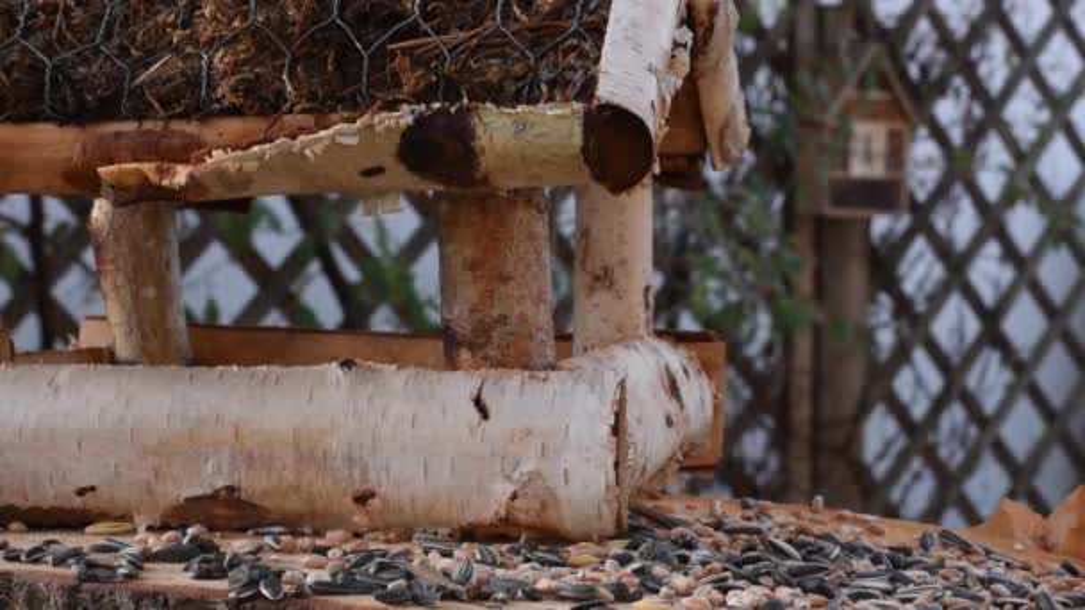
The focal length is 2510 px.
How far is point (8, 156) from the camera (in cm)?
232.7
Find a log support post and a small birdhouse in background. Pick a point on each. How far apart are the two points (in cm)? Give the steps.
Log support post: at (843, 359), depth ≈ 367.7 cm
Small birdhouse in background: at (859, 141), depth ≈ 353.3 cm
Offset in the image plane ≈ 31.0 cm
Depth offset = 367.7 - 353.3 = 14.4 cm
Total distance = sqrt(offset in the image plane^2 + depth offset^2) = sqrt(31.0^2 + 14.4^2) = 34.2 cm
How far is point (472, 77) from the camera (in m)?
2.212
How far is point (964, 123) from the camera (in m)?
3.799
